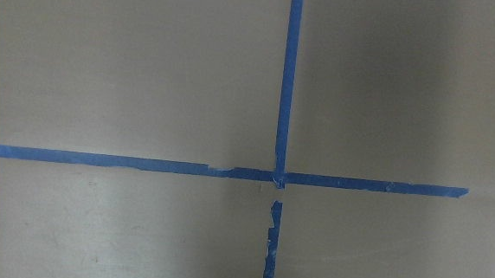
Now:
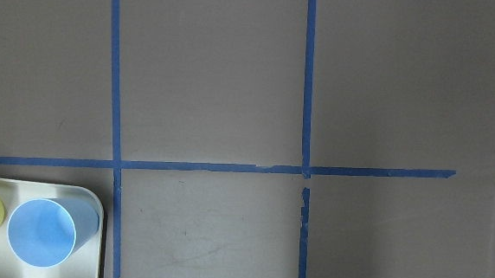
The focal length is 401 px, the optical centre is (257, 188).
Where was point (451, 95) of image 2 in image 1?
[473, 90]
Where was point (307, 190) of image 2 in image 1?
[279, 204]
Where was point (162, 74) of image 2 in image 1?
[68, 14]
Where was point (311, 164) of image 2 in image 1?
[286, 170]
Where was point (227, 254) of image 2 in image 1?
out of view
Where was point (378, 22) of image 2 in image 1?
out of view
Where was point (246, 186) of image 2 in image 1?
[192, 195]
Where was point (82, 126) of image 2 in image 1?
out of view
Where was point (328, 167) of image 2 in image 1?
[310, 175]
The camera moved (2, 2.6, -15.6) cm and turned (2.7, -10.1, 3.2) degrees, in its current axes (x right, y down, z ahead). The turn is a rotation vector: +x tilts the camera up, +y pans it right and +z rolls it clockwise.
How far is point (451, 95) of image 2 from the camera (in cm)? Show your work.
In image 1: (473, 90)
Lens distortion: small
Without the rotation = (473, 90) rotated by (-2.7, 10.1, -3.2) degrees = (565, 84)
Disparity in x = 565 - 451 = 114 px
Pixels from centre = 565 - 257 = 308 px
Depth = (focal length * move right - pixels from centre * move ahead) / disparity = (401 * 2 - 308 * (-15.6)) / 114 = (802 - (-4804.8)) / 114 = 5606.8 / 114 = 49.2 cm
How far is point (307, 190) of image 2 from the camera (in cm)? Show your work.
In image 1: (279, 204)
Lens distortion: small
Without the rotation = (279, 204) rotated by (-2.7, 10.1, -3.2) degrees = (353, 220)
Disparity in x = 353 - 307 = 46 px
Pixels from centre = 353 - 257 = 96 px
Depth = (focal length * move right - pixels from centre * move ahead) / disparity = (401 * 2 - 96 * (-15.6)) / 46 = (802 - (-1497.6)) / 46 = 2299.6 / 46 = 50.0 cm
